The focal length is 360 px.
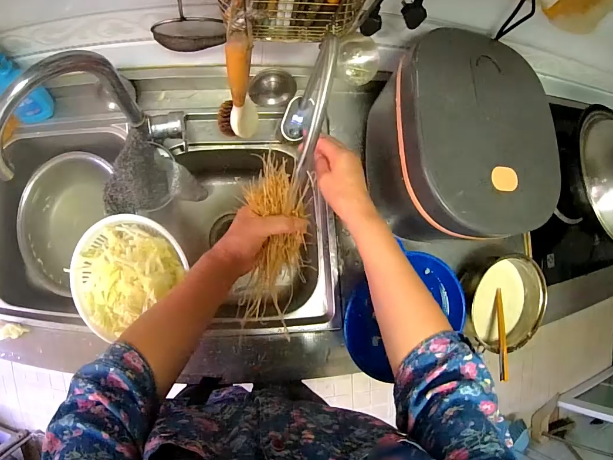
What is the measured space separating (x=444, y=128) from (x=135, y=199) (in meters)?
0.46

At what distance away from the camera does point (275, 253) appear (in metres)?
0.47

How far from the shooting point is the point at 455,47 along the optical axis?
428 mm

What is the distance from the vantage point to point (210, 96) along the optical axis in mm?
657

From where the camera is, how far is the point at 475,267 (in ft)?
2.12

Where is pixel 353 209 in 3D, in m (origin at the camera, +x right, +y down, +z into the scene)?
(0.058, -0.024, 0.439)

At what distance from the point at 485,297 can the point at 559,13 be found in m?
0.53

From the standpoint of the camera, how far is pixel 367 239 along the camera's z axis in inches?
16.94

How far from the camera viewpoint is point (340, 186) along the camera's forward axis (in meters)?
0.44

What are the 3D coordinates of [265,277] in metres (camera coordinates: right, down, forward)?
(-0.054, 0.064, 0.476)

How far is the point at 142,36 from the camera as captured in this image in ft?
1.49

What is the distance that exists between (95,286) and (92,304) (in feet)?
0.11

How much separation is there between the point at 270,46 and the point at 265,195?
0.27 metres

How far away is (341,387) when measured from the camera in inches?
52.76

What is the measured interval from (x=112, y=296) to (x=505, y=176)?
58.8cm

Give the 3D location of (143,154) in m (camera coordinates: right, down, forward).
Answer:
(-0.253, -0.110, 0.505)

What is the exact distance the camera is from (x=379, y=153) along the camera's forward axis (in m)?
0.60
